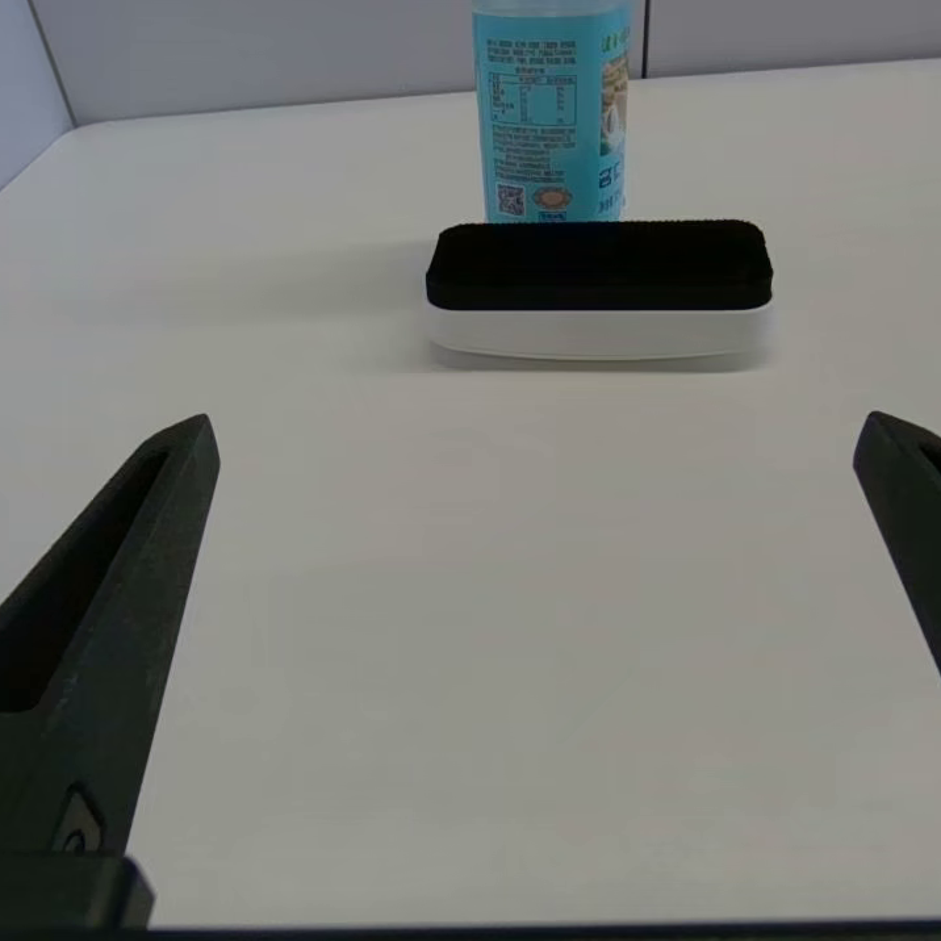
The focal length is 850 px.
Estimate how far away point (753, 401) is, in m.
0.301
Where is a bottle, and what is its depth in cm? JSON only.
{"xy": [551, 38], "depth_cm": 31.2}
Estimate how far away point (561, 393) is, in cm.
31.2
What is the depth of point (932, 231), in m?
0.387
